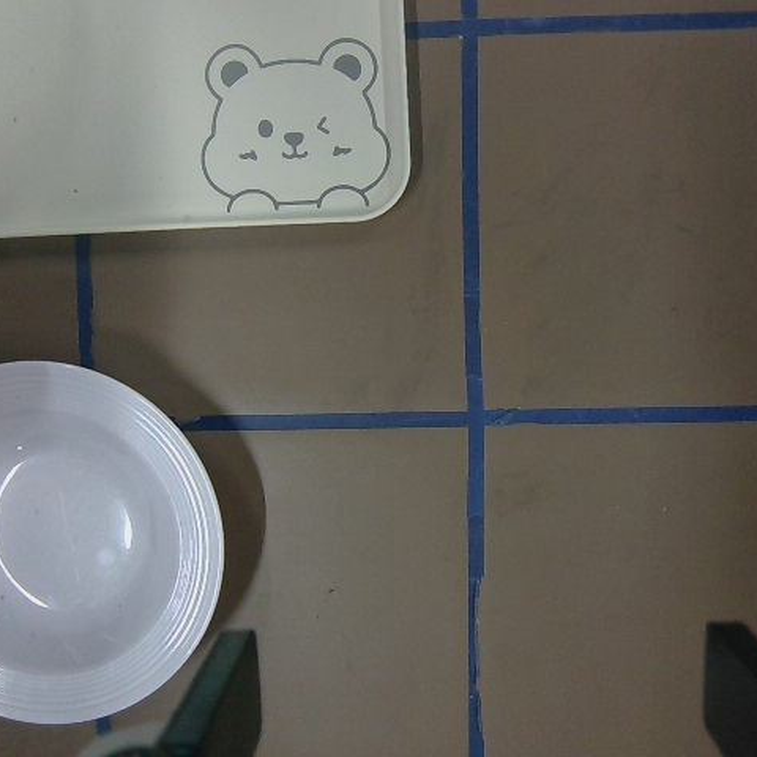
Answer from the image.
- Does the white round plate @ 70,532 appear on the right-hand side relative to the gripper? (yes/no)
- No.
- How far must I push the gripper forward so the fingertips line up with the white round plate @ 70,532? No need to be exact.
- 30 centimetres.
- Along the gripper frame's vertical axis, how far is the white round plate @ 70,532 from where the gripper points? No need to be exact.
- Down by 7 centimetres.
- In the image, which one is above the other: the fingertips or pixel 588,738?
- The fingertips.
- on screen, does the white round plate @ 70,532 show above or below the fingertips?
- Above.
